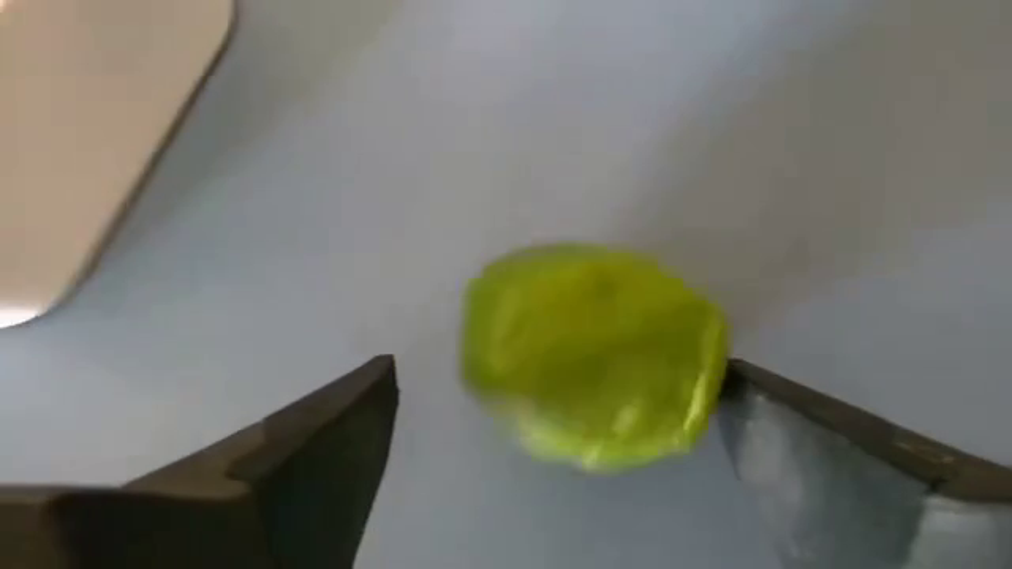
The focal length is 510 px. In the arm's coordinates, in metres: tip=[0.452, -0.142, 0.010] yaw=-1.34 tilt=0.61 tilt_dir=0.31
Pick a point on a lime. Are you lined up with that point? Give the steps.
Lime: at (593, 356)
Where the gripper would land if lowered straight down: (557, 379)
Error right in the picture ≈ 0.006 m
Error up in the picture ≈ 0.002 m
Picture right, in the arm's axes = (cos(yaw), sin(yaw)) = (cos(-1.34), sin(-1.34)) = (0.229, -0.973)
Picture up, in the arm's axes = (-sin(yaw), cos(yaw)) = (0.973, 0.229)
Move = error right · picture right + error up · picture up = 0.006 · (0.229, -0.973) + 0.002 · (0.973, 0.229) = (0.003, -0.005) m
Target = tip + move = (0.452, -0.142) + (0.003, -0.005) = (0.455, -0.147) m
Length of the move = √(0.003² + (-0.005)²) = 0.006 m
Lined up (within 0.02 m)? 0.006 < 0.02, so yes
